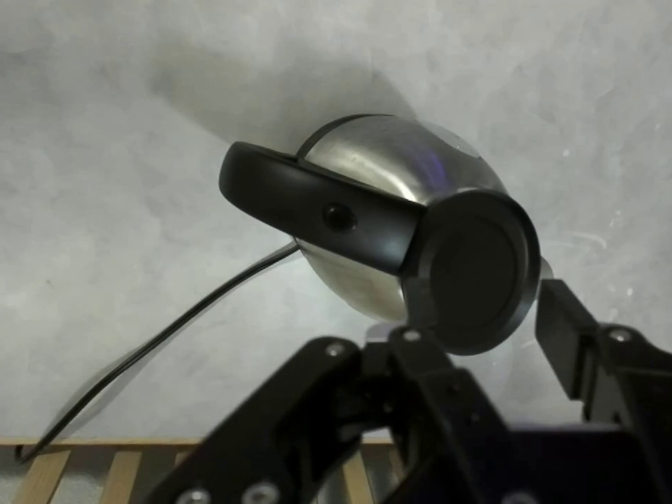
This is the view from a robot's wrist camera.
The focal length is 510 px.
* **the black loop handle seen at <313, 204> end-to-end length:** 11.4 cm
* **width (the black loop handle seen at <313, 204>):** 3.9 cm
* **the black loop handle seen at <313, 204> distance from viewpoint:** 26.7 cm
